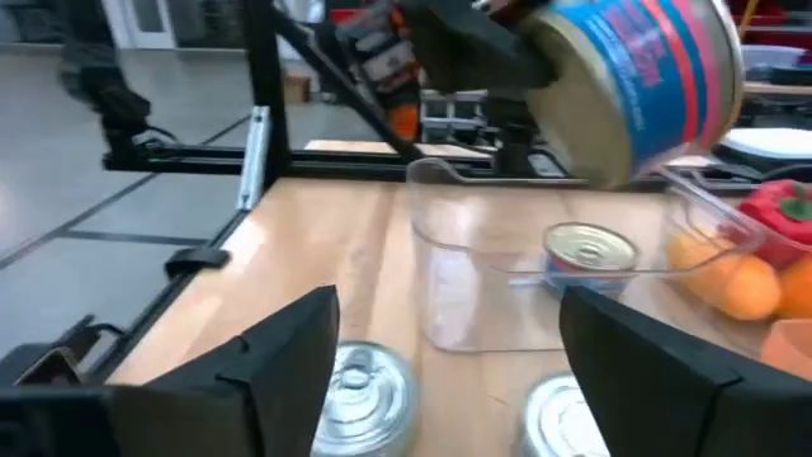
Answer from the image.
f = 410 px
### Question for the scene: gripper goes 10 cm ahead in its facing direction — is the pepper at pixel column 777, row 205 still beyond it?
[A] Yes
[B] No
A

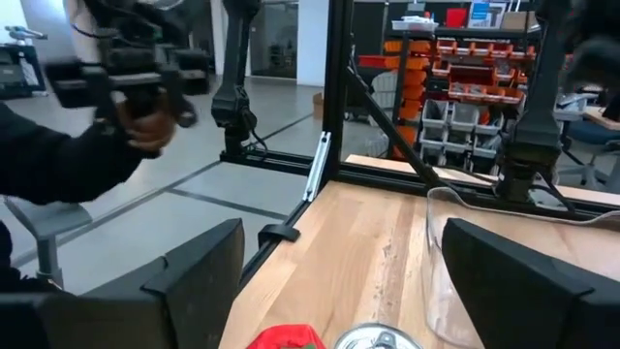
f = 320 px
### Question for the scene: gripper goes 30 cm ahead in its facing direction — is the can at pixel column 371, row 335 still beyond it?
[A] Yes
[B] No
B

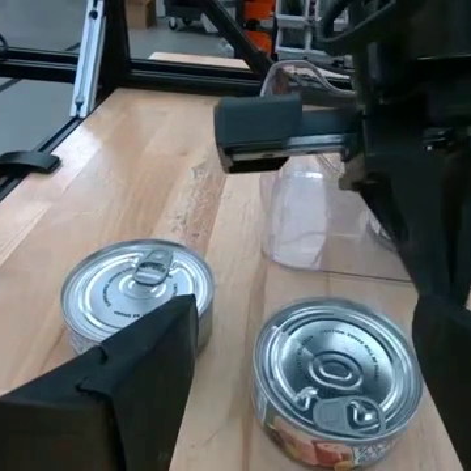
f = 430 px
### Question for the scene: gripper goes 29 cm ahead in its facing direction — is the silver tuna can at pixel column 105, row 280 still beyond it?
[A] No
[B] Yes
A

